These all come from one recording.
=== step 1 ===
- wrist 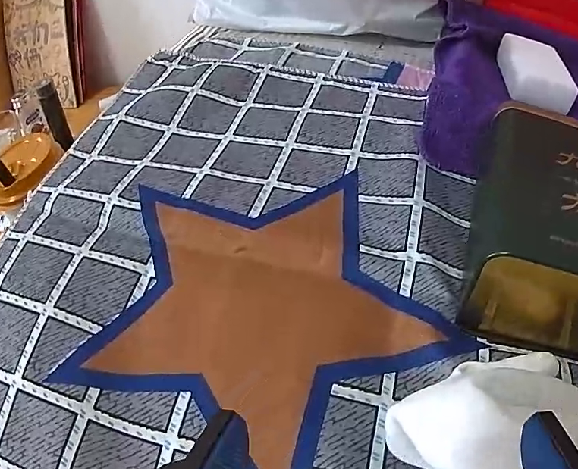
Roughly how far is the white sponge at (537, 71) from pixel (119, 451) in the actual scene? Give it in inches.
14.5
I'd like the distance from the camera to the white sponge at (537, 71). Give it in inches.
12.2
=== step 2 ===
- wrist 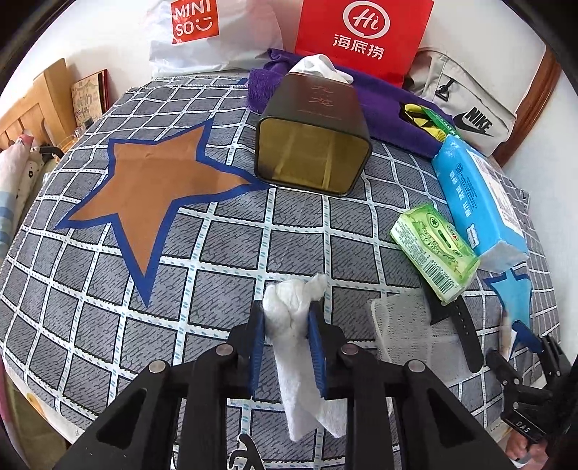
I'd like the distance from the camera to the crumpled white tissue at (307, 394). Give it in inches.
3.7
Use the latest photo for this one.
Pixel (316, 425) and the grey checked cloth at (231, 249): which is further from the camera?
grey checked cloth at (231, 249)
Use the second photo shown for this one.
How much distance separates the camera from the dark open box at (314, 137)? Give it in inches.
5.2
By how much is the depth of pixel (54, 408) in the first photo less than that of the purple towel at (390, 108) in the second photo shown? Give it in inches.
4.5
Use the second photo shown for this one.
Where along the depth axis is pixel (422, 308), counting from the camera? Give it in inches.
5.6
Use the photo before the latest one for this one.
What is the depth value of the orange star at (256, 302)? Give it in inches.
8.7
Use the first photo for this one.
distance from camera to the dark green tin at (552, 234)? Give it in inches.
6.5
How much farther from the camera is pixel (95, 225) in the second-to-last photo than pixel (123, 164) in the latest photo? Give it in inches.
3.7
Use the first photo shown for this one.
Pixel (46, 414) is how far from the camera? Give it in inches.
7.2
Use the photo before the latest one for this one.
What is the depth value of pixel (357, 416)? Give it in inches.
7.1
